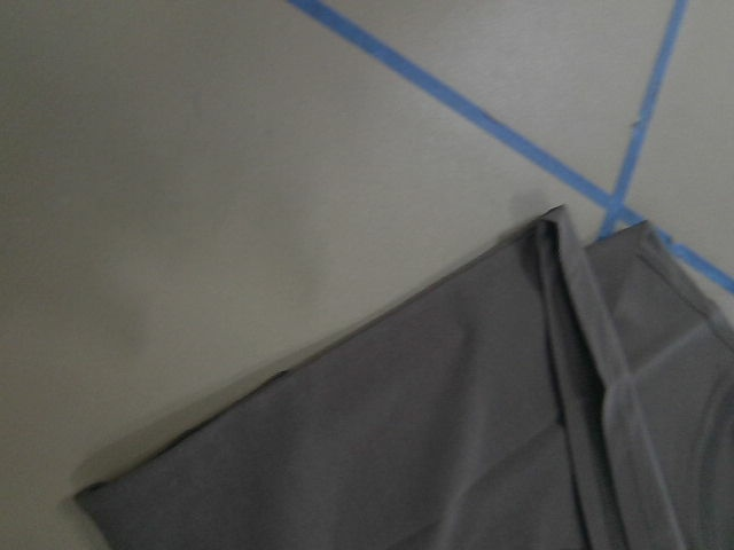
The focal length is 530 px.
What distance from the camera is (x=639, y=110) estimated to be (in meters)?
0.324

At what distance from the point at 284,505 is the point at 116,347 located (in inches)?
3.99

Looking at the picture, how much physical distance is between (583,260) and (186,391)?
0.724 feet

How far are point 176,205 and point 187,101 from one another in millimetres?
46

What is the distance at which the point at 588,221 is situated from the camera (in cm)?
30.8

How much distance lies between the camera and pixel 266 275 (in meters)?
0.245

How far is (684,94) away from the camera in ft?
1.110

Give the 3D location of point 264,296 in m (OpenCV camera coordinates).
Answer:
(-0.047, 0.008, 0.244)

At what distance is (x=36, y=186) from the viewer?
0.702ft

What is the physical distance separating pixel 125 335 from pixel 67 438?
47mm

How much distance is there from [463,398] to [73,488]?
0.595 ft

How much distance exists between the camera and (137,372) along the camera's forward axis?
226 mm

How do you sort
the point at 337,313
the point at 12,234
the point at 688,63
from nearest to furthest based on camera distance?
1. the point at 12,234
2. the point at 337,313
3. the point at 688,63

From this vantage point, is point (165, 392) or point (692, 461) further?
point (692, 461)

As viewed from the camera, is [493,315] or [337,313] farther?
[493,315]

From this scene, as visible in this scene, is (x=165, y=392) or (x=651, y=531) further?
(x=651, y=531)

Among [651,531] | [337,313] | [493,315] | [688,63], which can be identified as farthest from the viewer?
[688,63]

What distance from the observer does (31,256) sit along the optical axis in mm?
213

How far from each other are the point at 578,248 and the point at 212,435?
8.52 inches

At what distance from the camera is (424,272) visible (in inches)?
10.70

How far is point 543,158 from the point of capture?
29.8cm

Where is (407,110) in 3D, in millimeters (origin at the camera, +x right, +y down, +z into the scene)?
(20, -85, 270)

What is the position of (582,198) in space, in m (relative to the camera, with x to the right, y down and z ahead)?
(0.123, -0.046, 0.306)
